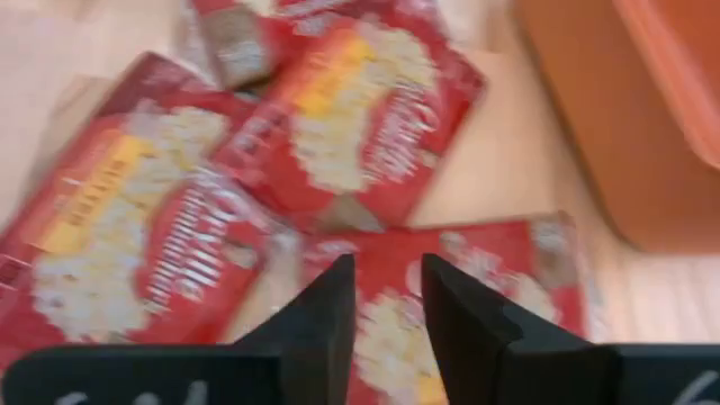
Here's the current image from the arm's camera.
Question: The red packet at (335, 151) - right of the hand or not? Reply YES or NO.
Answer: NO

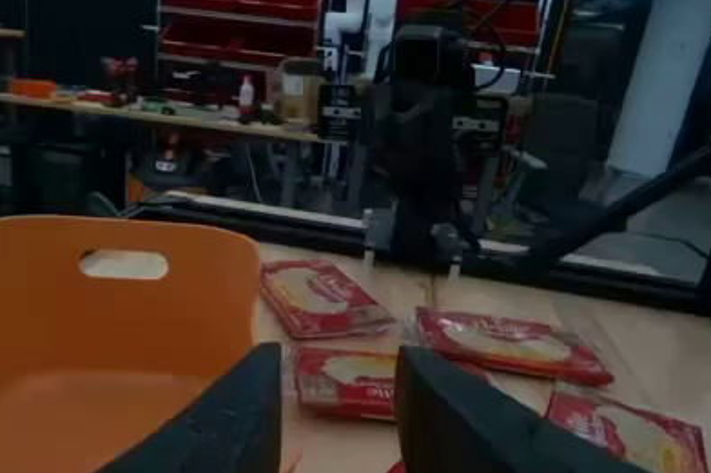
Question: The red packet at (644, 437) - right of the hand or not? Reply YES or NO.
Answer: YES

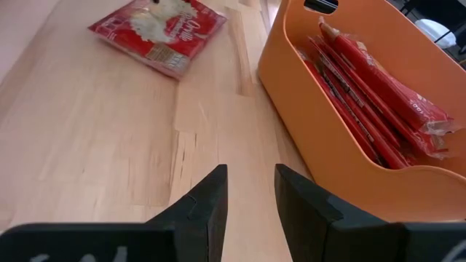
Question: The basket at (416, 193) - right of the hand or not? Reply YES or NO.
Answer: YES

